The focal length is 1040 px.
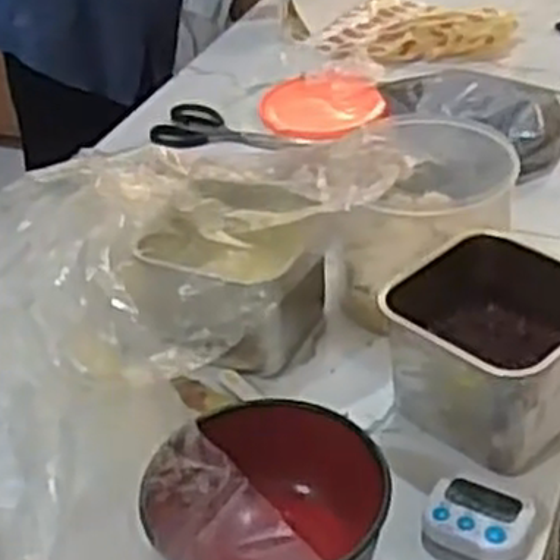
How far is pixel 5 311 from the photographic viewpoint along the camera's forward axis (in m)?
0.858

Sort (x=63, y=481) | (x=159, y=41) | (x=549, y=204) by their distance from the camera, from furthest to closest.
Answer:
(x=159, y=41) > (x=549, y=204) > (x=63, y=481)

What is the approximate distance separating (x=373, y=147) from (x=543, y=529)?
0.314 metres

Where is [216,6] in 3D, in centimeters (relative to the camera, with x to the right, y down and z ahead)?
(-14.6, -62.7, 235.7)

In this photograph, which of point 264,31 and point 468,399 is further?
point 264,31

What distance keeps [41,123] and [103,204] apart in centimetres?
85.9

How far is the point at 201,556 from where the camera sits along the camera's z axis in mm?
553

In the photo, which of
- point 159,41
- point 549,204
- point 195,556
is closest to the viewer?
point 195,556

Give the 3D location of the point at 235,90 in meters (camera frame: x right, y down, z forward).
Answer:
(-0.055, -0.234, 1.271)

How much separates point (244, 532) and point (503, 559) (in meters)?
0.218

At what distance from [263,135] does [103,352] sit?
46.2cm

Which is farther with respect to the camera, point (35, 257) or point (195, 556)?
point (35, 257)

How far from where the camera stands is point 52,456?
2.333 ft

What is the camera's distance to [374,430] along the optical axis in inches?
31.59

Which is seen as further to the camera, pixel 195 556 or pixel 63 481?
pixel 63 481

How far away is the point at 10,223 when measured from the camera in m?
0.897

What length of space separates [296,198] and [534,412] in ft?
0.793

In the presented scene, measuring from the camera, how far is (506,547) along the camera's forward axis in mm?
684

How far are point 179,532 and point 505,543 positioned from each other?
0.760 ft

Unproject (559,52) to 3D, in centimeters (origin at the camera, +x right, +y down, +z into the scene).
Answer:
(35.2, -28.7, 131.1)

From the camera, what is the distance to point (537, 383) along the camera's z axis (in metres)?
0.704

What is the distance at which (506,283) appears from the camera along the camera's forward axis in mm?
792

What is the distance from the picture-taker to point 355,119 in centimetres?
118.6
